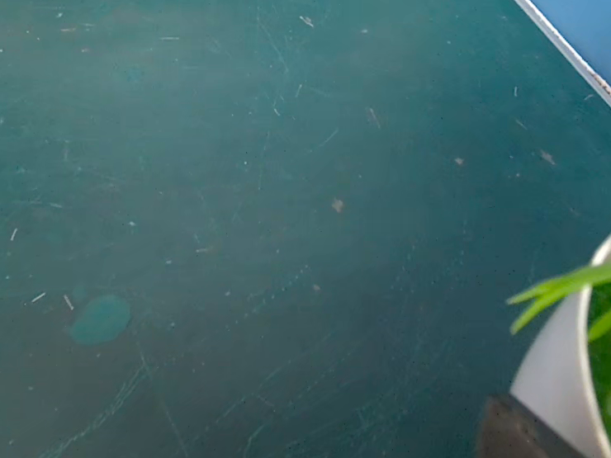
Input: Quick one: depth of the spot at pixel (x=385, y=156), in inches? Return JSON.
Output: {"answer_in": 10.2}
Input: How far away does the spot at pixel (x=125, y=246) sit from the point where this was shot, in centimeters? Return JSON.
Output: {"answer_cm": 20.8}
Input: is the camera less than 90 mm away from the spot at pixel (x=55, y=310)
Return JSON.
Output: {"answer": false}
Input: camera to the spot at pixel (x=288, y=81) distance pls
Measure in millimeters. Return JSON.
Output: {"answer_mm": 276}
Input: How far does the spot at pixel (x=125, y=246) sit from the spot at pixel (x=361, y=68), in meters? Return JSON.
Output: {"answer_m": 0.153}
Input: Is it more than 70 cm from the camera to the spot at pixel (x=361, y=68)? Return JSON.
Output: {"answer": false}
